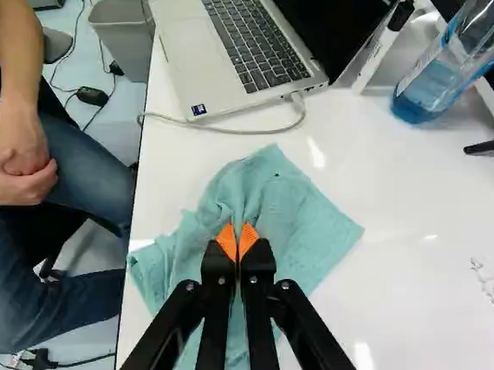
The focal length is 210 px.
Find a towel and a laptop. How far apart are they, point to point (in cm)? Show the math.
Towel: at (261, 191), depth ≈ 21.9 cm
Laptop: at (243, 46), depth ≈ 33.9 cm
Difference in the image plane ≈ 24.1 cm
Depth difference = 33.9 - 21.9 = 12.0 cm
Straight-line distance = √(difference in the image plane² + depth difference²) = √(24.1² + 12.0²) = 26.9 cm
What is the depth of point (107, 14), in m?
1.16
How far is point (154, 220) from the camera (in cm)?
24.2
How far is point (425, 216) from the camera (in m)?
0.25
